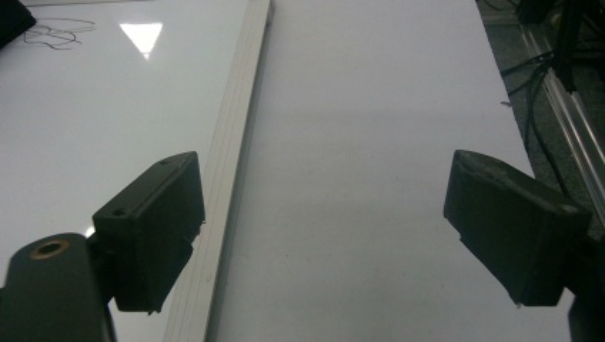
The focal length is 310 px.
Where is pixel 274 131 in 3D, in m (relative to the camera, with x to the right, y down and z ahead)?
(-0.016, -0.022, 0.177)

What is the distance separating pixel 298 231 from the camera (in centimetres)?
14.7

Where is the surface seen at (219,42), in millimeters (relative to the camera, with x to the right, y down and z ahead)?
(-58, -90, 215)

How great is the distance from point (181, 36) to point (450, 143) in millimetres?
192

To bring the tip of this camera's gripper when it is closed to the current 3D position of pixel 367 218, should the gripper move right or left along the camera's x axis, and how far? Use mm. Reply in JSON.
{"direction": "right", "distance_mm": 22}

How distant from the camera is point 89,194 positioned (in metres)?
0.164

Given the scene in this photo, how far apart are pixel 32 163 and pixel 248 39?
0.148m

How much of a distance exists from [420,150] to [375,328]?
0.294 ft

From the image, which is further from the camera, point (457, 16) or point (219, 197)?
point (457, 16)

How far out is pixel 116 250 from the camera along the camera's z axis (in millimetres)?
69

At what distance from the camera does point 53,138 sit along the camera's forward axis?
0.185 meters

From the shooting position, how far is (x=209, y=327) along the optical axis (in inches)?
4.92

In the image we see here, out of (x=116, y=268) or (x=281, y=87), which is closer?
(x=116, y=268)

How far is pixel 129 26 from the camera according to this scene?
23.0cm

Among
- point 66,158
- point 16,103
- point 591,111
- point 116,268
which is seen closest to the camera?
point 116,268

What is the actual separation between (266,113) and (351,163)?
0.197ft

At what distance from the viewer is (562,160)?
90.2 cm

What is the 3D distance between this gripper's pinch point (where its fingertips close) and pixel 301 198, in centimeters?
4.4

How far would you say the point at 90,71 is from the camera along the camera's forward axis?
8.27 inches

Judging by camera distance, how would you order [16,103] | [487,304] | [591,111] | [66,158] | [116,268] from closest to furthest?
[116,268] → [487,304] → [66,158] → [16,103] → [591,111]

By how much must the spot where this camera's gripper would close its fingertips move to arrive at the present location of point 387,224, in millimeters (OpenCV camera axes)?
(31, 19, 33)

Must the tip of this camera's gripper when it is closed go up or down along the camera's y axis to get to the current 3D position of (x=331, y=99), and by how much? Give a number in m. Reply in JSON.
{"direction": "up", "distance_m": 0.049}

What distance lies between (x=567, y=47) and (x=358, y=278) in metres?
1.219

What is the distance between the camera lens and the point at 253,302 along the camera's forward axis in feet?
0.435

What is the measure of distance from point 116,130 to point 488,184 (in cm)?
19.2

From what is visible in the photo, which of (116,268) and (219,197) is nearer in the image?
(116,268)

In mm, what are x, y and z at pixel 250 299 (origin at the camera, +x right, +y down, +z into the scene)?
(-22, 56, 133)
